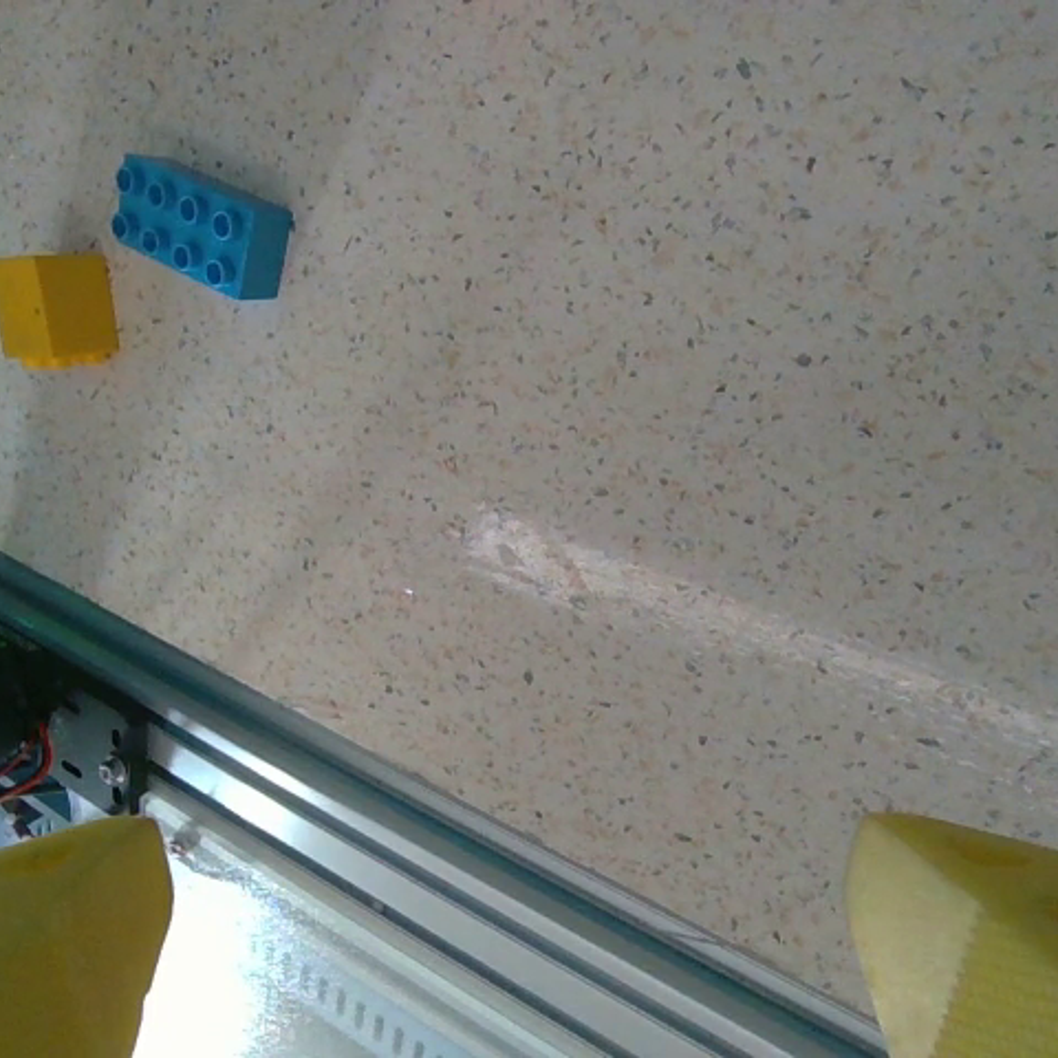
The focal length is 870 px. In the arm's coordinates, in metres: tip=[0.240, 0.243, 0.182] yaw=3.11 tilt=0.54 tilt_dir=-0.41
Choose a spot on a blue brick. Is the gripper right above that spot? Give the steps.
Blue brick: at (221, 236)
Going straight down, the gripper lands at: (807, 517)
Offset right in the image ≈ -0.188 m
Offset up in the image ≈ 0.081 m
Image right, in the arm's axes = (cos(yaw), sin(yaw)) = (cos(3.11), sin(3.11)) = (-1.000, 0.032)
Image up, in the arm's axes = (-sin(yaw), cos(yaw)) = (-0.032, -1.000)
Move = offset right × image right + offset up × image up = -0.188 × (-1.000, 0.032) + 0.081 × (-0.032, -1.000) = (0.185, -0.087) m
Target = tip + move = (0.240, 0.243) + (0.185, -0.087) = (0.425, 0.156) m
Distance to move = √(0.185² + (-0.087)²) = 0.204 m
Lined up (within 0.02 m)? 0.204 ≥ 0.02, so no
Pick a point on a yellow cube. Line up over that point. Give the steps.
Yellow cube: at (56, 314)
Going straight down, the gripper lands at: (807, 517)
Offset right in the image ≈ -0.277 m
Offset up in the image ≈ 0.057 m
Image right, in the arm's axes = (cos(yaw), sin(yaw)) = (cos(3.11), sin(3.11)) = (-1.000, 0.032)
Image up, in the arm's axes = (-sin(yaw), cos(yaw)) = (-0.032, -1.000)
Move = offset right × image right + offset up × image up = -0.277 × (-1.000, 0.032) + 0.057 × (-0.032, -1.000) = (0.275, -0.066) m
Target = tip + move = (0.240, 0.243) + (0.275, -0.066) = (0.515, 0.177) m
Distance to move = √(0.275² + (-0.066)²) = 0.283 m
Lined up already (within 0.02 m)? 0.283 ≥ 0.02, so no
